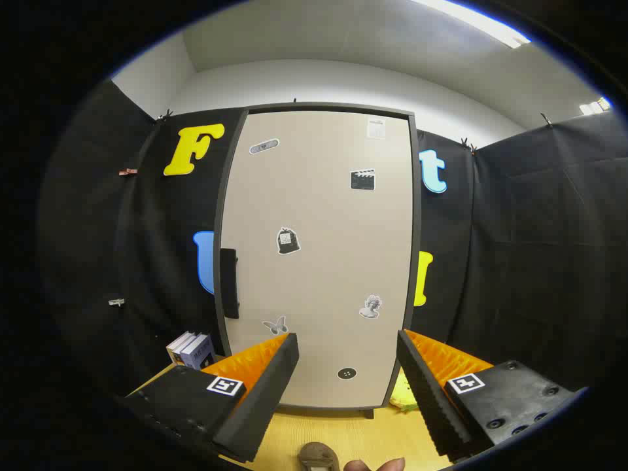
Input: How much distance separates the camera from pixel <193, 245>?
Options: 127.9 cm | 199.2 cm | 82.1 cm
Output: 82.1 cm
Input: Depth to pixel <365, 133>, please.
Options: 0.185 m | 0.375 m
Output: 0.375 m
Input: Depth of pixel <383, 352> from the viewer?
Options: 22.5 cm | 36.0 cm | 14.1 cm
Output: 36.0 cm
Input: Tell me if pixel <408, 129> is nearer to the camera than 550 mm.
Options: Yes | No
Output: Yes
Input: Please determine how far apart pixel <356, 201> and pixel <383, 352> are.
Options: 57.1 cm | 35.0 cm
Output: 35.0 cm
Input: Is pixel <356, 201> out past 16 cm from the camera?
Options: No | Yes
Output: Yes
